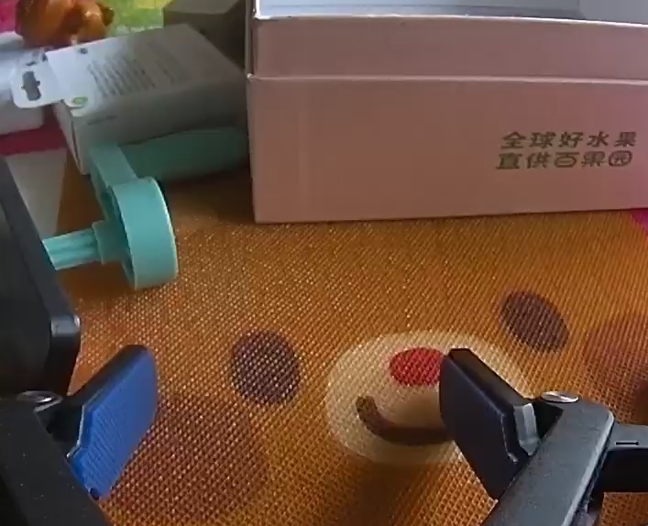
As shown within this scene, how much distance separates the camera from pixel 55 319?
131 millimetres

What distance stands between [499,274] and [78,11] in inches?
8.14

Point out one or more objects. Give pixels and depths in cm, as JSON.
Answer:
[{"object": "small black panel", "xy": [15, 275], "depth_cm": 14.7}, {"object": "pink cardboard box", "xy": [513, 146], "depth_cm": 20.2}, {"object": "grey-green carton", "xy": [147, 82], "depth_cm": 23.6}, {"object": "small brown figurine", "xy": [60, 15], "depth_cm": 27.0}]

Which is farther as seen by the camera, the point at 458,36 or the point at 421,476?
the point at 458,36

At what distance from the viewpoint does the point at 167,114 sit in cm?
23.3

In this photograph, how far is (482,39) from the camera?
0.180 metres

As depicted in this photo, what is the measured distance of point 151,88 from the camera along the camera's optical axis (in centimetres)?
23.1

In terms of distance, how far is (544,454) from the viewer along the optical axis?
0.278ft

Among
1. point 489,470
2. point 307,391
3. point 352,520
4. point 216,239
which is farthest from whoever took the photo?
point 216,239

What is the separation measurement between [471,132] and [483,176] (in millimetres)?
17

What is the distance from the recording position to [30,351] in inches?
5.38

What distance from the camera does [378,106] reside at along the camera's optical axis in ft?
0.622

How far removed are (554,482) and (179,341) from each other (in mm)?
120

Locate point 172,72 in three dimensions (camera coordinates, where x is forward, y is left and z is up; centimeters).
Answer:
(24.2, 5.6, 7.0)

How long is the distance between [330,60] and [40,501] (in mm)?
142

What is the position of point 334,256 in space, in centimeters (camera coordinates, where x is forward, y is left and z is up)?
(20.5, -0.3, 0.2)

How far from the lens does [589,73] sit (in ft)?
0.620

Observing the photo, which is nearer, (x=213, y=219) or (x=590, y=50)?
(x=590, y=50)
